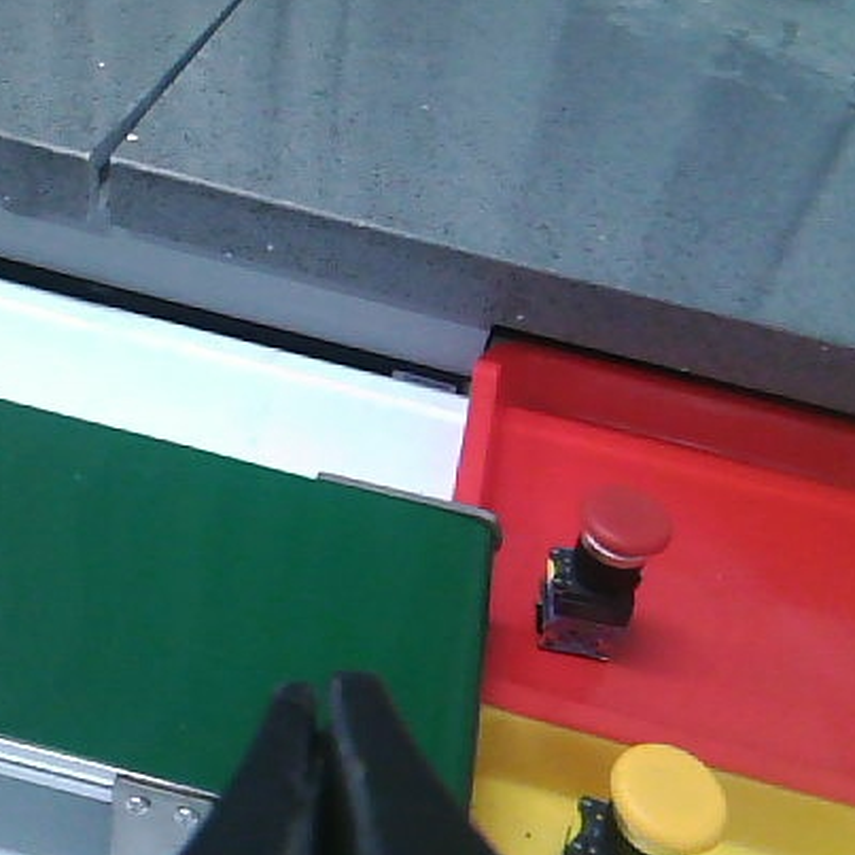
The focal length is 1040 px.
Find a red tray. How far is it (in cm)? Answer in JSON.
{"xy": [817, 637], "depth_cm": 50.9}
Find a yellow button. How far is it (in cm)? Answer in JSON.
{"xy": [667, 796], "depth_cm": 33.8}
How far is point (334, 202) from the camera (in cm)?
54.9
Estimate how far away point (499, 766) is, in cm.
42.0
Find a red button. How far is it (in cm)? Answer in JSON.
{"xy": [629, 522], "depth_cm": 43.2}
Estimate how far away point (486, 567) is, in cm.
41.4
